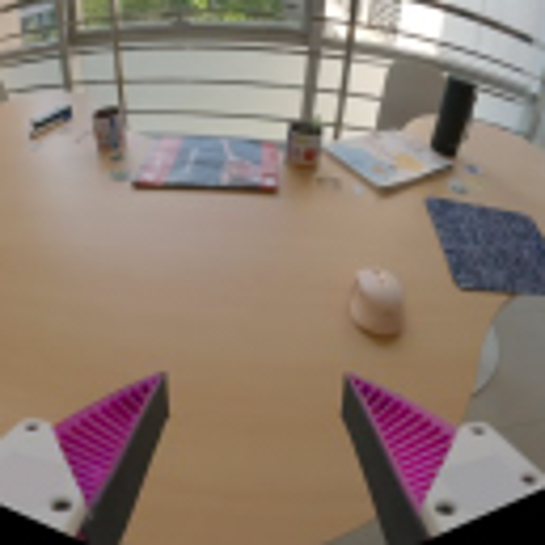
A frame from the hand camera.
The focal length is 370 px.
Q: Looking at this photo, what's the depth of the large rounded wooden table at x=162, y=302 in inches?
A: Looks like 19.1 in.
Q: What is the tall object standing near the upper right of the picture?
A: It is a dark, cylindrical object that resembles a bottle or flask.
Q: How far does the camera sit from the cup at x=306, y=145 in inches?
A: Depth: 27.6 in.
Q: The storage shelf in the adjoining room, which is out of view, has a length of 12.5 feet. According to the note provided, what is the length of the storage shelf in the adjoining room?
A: 12.5 feet
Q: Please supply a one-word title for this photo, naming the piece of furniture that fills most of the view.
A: Table
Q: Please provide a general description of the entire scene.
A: The photo shows a light wooden table seen from above a gripper whose two jaws have pink ribbed inner surfaces. Various objects rest on the table, most of them arranged toward its far side. Beyond the table are metal railings, with greenery visible in the background.
